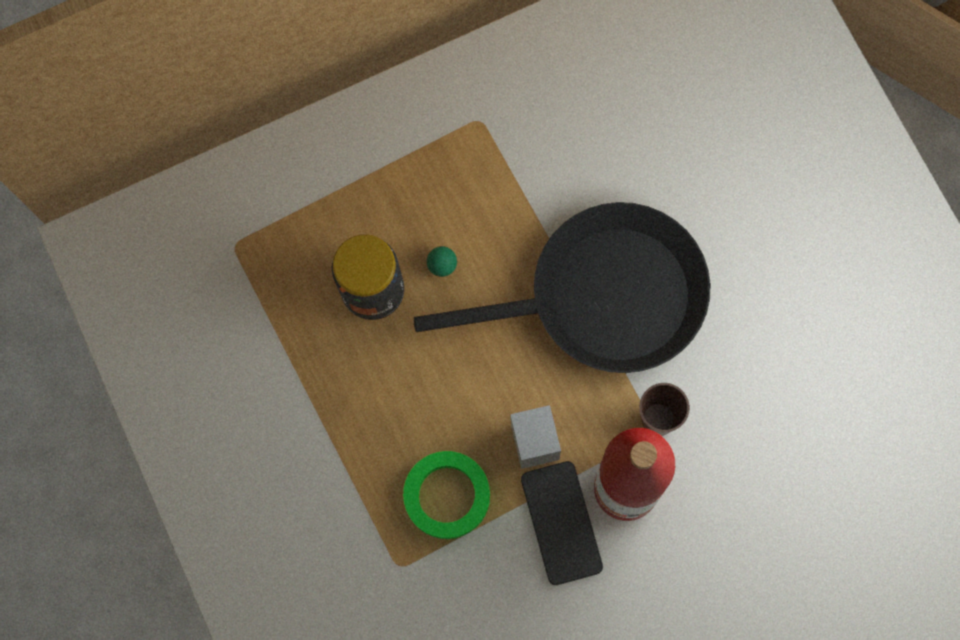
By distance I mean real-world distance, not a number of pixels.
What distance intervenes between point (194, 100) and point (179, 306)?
292 millimetres

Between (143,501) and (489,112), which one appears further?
(143,501)

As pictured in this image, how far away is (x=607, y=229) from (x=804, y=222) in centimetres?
27.5

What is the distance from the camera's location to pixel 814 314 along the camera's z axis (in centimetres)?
219.4

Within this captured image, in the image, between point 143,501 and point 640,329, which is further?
point 143,501

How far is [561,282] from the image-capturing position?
7.242 feet

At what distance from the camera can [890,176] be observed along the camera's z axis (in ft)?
7.337

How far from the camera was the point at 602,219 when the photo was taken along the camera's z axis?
220.6cm

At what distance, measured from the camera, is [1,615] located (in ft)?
9.661

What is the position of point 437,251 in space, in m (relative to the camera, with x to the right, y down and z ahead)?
(-0.058, -0.094, 2.184)

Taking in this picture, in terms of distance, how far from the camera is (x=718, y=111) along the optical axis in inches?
89.15

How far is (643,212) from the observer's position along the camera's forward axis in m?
2.194

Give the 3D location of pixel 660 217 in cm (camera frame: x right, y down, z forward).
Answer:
(24.8, -14.1, 218.9)

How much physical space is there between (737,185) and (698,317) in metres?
0.212

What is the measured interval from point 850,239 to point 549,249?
1.383ft

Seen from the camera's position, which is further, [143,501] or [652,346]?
[143,501]

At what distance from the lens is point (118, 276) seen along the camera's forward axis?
7.316 ft
